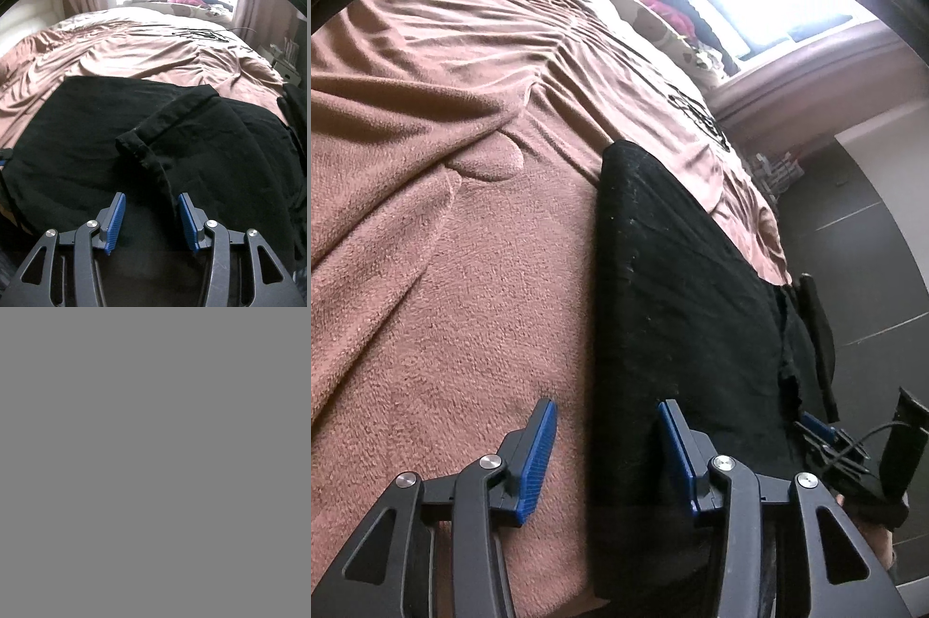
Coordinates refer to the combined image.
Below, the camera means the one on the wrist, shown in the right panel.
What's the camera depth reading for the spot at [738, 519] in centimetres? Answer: 5.1
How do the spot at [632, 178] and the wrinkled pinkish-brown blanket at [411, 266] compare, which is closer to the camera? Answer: wrinkled pinkish-brown blanket at [411, 266]
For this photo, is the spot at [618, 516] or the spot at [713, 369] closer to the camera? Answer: spot at [618, 516]
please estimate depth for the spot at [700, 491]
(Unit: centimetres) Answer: 6.6
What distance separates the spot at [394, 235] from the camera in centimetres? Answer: 8.7
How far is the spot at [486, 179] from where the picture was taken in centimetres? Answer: 13.3
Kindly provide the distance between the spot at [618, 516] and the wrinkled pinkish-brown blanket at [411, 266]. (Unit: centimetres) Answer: 12.8
